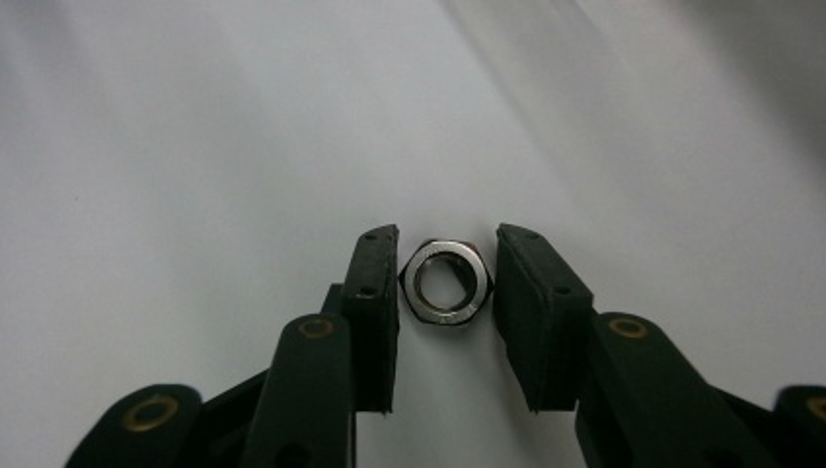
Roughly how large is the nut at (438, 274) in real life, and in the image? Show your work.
Physical span ≈ 2.0 cm
Opposite edges: (416, 252), (475, 311)
Span in pixels = √((475 − 416)² + (311 − 252)²) = 83 px
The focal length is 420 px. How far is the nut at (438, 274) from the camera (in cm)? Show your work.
Depth = focal length × physical span / span in pixels = 420 × 2.0 / 83 = 10.1 cm
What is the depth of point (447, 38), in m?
0.13
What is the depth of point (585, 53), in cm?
12.2
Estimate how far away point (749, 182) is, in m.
0.11
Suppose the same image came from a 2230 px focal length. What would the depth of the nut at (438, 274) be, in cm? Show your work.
Depth = focal length × physical span / span in pixels = 2230 × 2.0 / 83 = 53.7 cm
